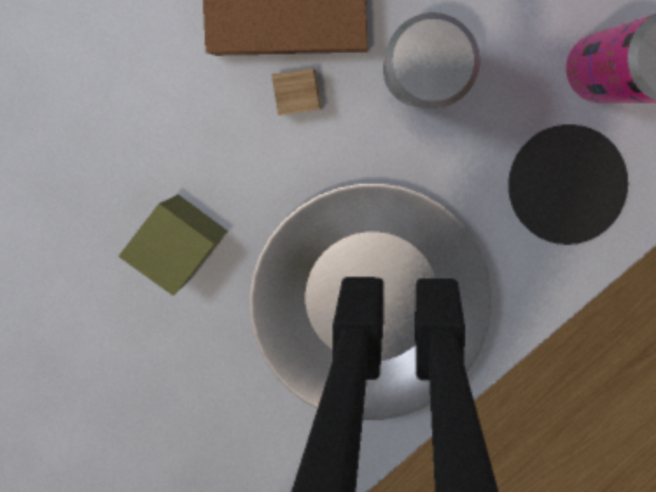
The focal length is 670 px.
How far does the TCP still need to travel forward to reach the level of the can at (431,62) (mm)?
roughly 240 millimeters
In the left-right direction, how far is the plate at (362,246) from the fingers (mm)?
left 32 millimeters
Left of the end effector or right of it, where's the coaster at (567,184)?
right
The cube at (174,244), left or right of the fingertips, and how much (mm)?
left 158 millimeters
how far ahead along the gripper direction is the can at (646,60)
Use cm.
roughly 24.6 centimeters
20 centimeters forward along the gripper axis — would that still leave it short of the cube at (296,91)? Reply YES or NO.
YES
